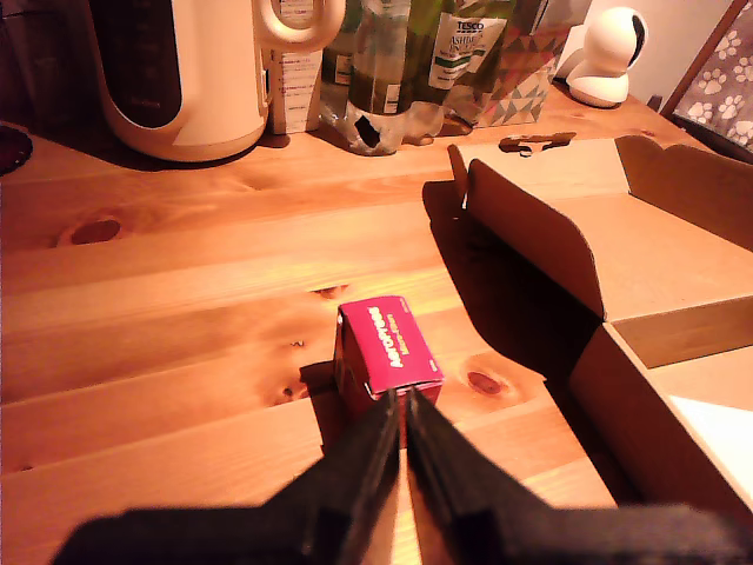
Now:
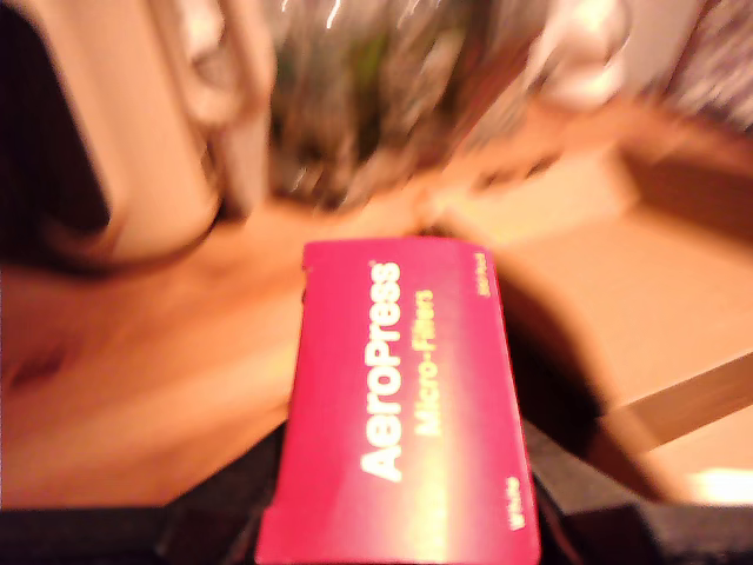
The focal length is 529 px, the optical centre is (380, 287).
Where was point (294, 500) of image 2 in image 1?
on the gripper
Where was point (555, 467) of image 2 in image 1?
on the gripper
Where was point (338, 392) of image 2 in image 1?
moved
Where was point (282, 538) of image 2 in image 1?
on the gripper
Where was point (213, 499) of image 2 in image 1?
on the gripper
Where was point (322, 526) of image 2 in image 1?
moved
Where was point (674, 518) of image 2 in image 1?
on the gripper
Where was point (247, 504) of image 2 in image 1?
on the gripper
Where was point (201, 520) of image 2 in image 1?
on the gripper
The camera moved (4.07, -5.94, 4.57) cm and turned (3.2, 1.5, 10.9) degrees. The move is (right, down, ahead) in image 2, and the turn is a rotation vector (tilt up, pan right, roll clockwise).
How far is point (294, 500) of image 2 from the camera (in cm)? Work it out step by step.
Match in image 1: it moves with the camera, so can't triangulate
Estimated depth ≈ 7.7 cm
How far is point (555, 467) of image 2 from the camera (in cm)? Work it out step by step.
Match in image 1: it moves with the camera, so can't triangulate
Estimated depth ≈ 8.7 cm
